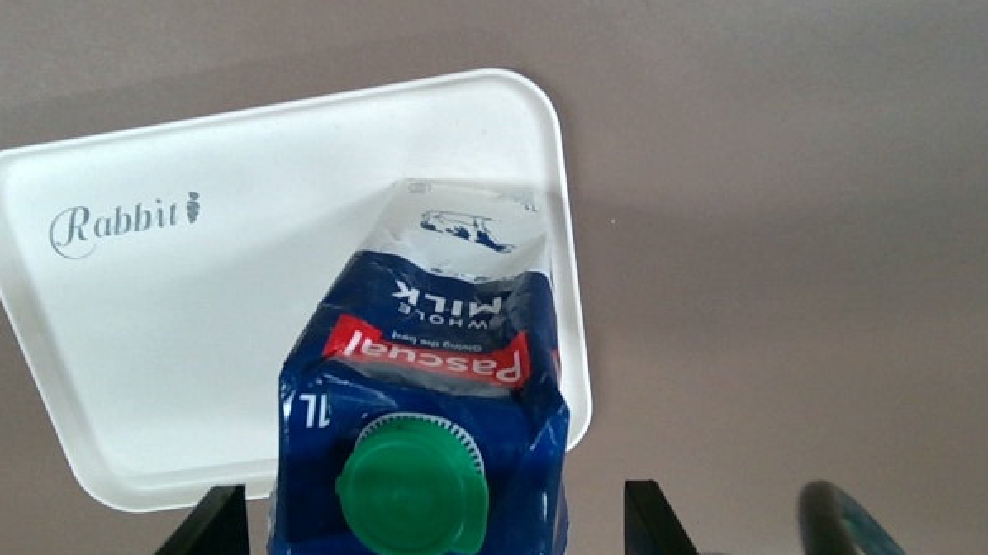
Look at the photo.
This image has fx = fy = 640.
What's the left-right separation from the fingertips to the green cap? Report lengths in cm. 0.4 centimeters to the left
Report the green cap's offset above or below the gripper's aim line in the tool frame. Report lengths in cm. 1.2 centimeters up
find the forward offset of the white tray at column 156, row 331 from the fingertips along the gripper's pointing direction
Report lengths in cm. roughly 19.0 centimeters
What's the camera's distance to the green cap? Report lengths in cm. roughly 14.0 centimeters
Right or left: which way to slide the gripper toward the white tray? left
